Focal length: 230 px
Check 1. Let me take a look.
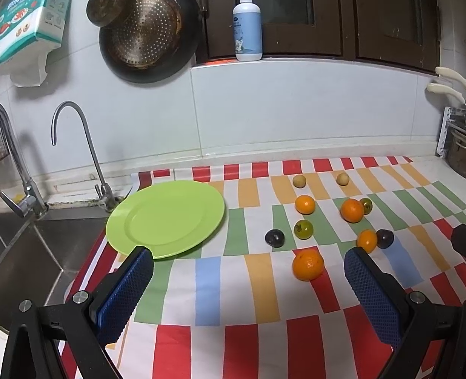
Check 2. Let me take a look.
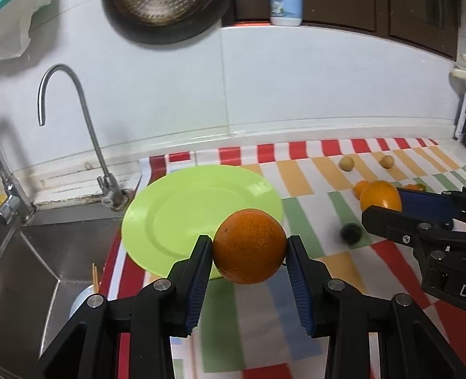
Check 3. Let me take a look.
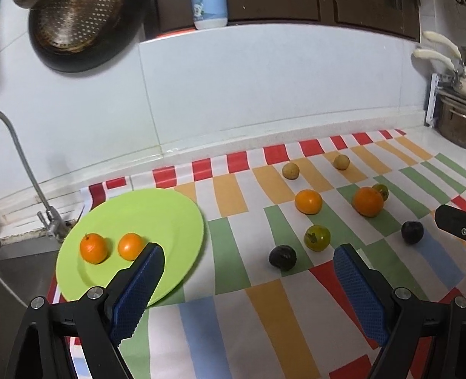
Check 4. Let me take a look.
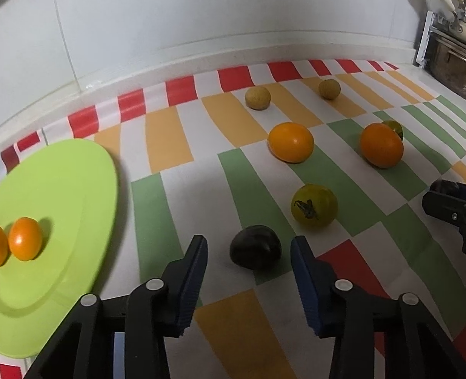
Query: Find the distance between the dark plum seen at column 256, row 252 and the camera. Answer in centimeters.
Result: approx. 11.6 cm
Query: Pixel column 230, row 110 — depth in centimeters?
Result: approx. 24.3 cm
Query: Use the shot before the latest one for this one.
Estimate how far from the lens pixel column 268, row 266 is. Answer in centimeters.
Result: approx. 23.6 cm
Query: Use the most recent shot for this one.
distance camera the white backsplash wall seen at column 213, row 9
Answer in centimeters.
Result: approx. 22.9 cm
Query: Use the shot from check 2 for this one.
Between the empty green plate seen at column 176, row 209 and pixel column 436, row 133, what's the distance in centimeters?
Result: approx. 70.4 cm
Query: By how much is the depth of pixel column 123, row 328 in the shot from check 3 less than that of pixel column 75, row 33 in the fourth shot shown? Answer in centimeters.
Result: 11.4 cm
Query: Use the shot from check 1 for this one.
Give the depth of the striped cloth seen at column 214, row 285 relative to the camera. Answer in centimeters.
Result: approx. 27.9 cm
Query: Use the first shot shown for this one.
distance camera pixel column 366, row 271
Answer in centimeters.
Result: approx. 8.2 cm
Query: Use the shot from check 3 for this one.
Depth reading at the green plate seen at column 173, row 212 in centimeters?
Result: approx. 31.3 cm
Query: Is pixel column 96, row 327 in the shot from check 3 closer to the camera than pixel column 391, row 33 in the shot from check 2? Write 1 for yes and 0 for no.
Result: 1
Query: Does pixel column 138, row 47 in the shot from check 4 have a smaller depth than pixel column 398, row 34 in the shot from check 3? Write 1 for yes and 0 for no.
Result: 1
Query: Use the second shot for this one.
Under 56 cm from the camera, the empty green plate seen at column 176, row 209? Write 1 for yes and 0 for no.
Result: 1
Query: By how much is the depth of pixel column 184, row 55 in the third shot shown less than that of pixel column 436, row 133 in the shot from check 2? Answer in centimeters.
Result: 13.7 cm
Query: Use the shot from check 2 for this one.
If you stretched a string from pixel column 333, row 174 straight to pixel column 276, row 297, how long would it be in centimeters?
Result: approx. 24.9 cm
